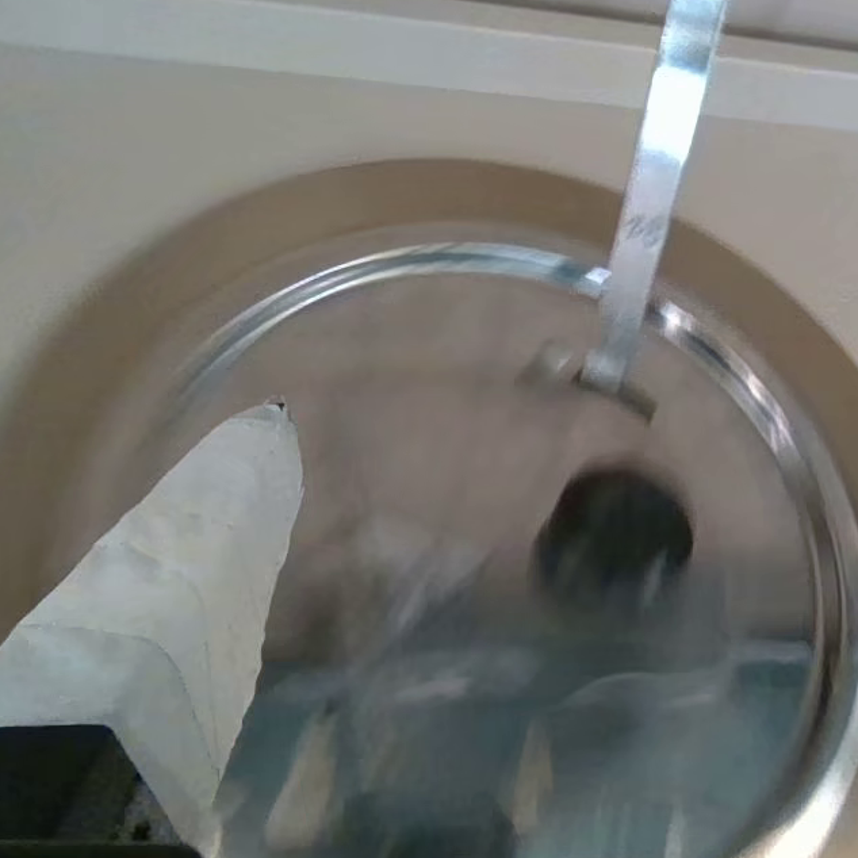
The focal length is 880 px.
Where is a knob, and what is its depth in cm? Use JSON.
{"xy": [615, 536], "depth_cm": 28.7}
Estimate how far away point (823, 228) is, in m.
0.357
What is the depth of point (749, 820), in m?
0.259
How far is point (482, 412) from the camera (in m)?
0.293
